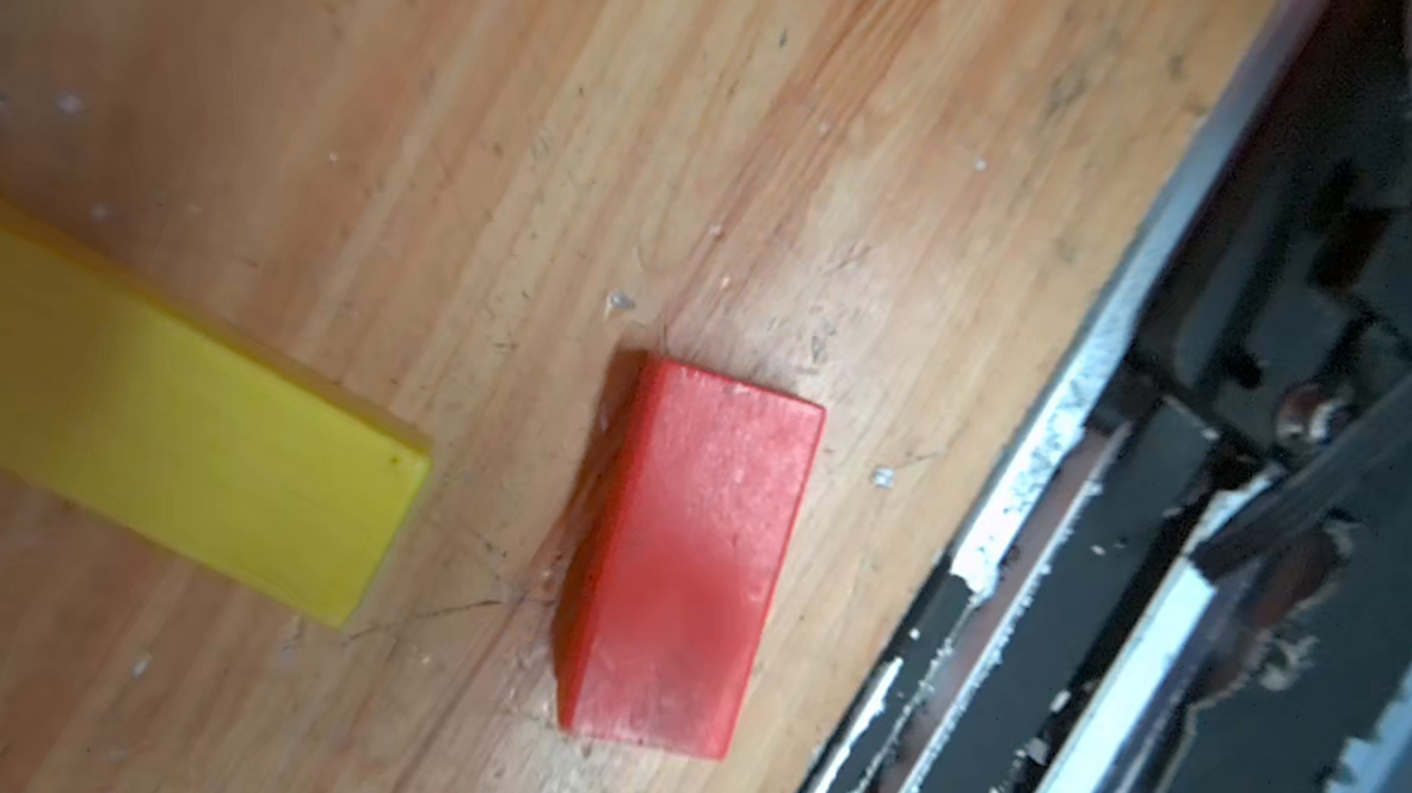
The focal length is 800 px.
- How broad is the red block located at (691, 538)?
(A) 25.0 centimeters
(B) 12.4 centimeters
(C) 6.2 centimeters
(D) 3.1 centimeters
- D
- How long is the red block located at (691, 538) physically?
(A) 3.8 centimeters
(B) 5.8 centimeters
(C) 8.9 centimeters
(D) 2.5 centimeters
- B
